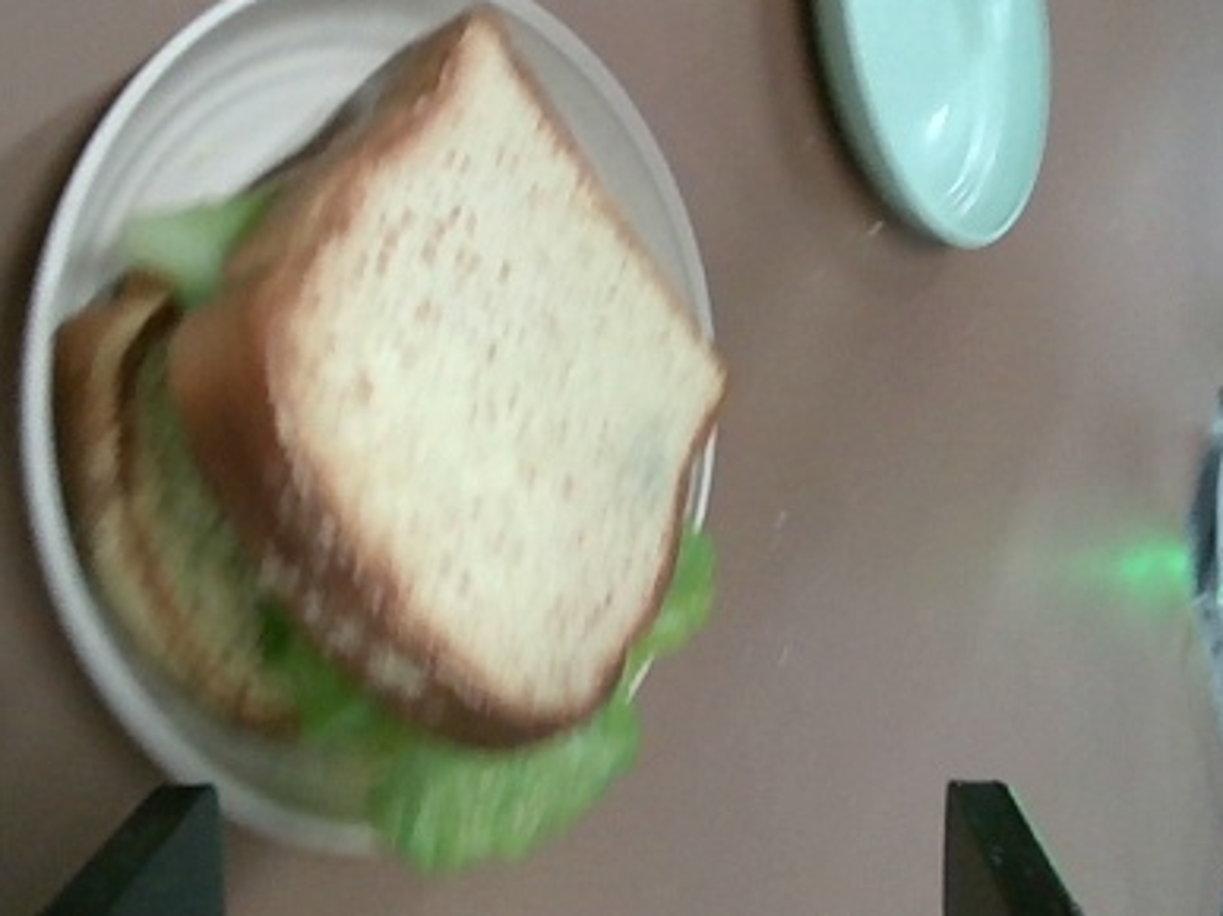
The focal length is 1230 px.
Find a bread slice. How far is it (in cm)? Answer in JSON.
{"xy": [447, 386], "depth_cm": 23.3}
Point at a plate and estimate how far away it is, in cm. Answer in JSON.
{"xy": [930, 7], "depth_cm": 55.0}
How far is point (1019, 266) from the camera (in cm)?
63.8
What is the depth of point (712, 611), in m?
0.41
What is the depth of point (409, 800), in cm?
24.8
